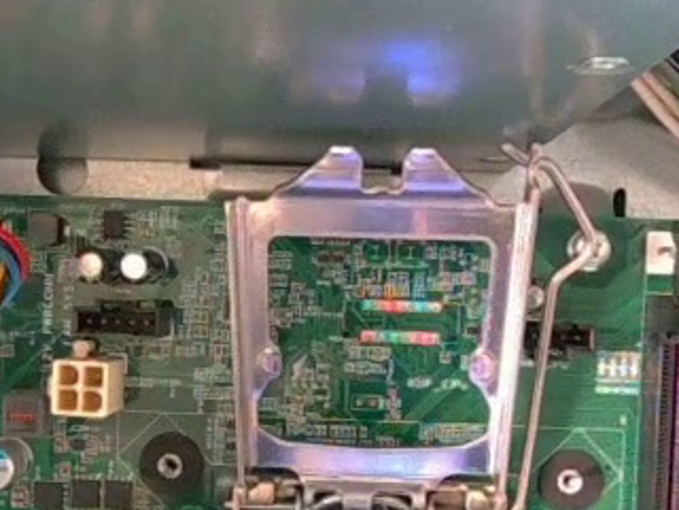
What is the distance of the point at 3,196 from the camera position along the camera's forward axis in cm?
15.6

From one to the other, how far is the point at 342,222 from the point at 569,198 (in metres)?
0.036

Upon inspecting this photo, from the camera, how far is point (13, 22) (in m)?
0.082

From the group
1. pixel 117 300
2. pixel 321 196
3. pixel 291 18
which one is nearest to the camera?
pixel 291 18

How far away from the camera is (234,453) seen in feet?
0.505

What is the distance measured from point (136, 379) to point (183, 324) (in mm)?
14

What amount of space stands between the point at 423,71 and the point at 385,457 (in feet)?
0.255

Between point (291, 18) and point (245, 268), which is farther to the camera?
point (245, 268)

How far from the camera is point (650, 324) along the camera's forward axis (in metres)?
0.156

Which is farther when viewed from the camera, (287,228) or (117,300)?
(117,300)

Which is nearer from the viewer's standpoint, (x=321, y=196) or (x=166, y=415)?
(x=321, y=196)

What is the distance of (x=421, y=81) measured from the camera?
0.329 ft

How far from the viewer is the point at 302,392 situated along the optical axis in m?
0.155

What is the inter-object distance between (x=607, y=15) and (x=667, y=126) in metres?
0.086

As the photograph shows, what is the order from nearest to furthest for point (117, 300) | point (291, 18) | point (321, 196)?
point (291, 18)
point (321, 196)
point (117, 300)

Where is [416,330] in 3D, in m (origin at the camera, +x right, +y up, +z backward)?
(0.014, -0.014, -0.156)

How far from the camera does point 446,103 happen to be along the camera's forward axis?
0.111m

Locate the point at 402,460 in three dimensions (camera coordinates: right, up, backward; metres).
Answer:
(0.011, -0.037, -0.149)

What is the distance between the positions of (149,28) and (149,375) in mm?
86

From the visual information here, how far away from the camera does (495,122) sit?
0.122 metres

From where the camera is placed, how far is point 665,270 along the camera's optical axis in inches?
6.14

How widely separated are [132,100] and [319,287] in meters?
0.054

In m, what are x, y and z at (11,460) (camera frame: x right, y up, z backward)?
(-0.058, -0.036, -0.146)
